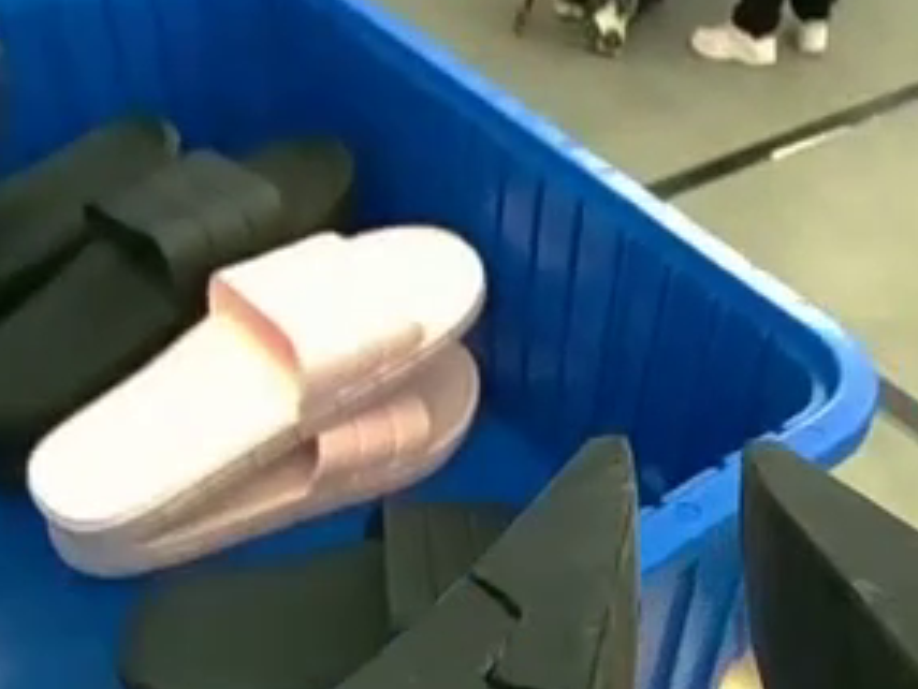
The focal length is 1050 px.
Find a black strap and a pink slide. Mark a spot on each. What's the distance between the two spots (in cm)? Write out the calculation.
Black strap: pixel (198, 217), depth: about 57.8 cm
Pink slide: pixel (339, 310), depth: about 54.3 cm
Gap in the image plane: about 10.1 cm
Depth gap = 57.8 - 54.3 = 3.5 cm
Total distance = sqrt(gap in the image plane^2 + depth gap^2) = sqrt(10.1^2 + 3.5^2) = 10.7 cm
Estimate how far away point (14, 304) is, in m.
0.62
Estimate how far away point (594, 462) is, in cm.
9.8
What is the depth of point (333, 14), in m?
0.67
